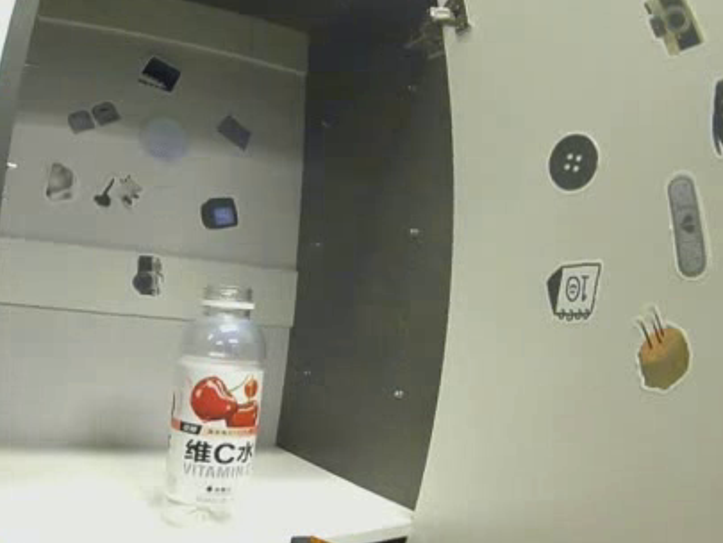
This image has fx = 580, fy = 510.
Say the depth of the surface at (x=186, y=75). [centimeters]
The camera is 61.9 centimeters from the surface at (x=186, y=75).
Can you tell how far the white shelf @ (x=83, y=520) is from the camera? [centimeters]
It's about 31.4 centimeters away.
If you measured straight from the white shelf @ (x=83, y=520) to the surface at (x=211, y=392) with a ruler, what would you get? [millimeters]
Somewhere around 136 millimeters.
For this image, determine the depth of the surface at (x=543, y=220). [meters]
0.397 meters from the camera.
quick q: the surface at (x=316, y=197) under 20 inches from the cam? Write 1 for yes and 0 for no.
0
